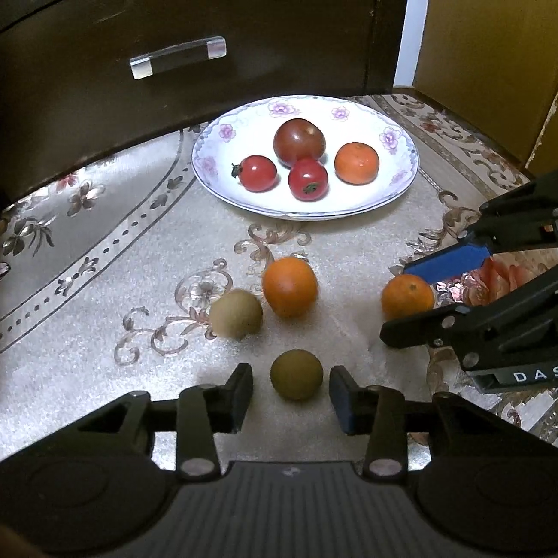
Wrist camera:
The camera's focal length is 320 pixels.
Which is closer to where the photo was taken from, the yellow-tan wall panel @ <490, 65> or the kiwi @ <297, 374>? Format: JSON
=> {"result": "kiwi"}
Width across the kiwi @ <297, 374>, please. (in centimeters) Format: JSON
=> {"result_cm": 2.5}
